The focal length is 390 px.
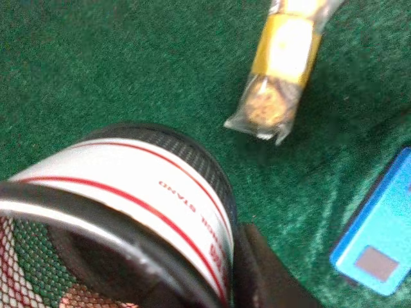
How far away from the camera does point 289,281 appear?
0.09 metres

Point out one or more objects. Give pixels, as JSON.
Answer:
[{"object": "cup", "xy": [129, 186]}]

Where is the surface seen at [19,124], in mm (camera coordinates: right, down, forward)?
(-169, -28, 351)

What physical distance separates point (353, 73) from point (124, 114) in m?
0.19

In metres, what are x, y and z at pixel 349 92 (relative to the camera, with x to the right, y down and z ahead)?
(0.111, -0.050, 0.309)

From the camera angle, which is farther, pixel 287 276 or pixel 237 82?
pixel 237 82

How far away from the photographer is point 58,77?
34.7 cm

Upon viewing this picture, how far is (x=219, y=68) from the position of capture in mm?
328

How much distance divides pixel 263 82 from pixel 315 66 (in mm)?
46

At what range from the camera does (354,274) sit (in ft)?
0.99

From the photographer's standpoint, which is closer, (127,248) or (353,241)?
(127,248)

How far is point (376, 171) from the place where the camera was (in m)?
0.31

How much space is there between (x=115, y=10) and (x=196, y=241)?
0.988 feet

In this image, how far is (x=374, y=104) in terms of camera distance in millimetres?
306

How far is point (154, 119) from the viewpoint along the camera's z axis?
1.113 feet

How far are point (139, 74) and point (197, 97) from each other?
0.06 meters

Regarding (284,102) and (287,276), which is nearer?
(287,276)

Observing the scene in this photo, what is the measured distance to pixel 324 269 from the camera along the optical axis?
32.1 cm
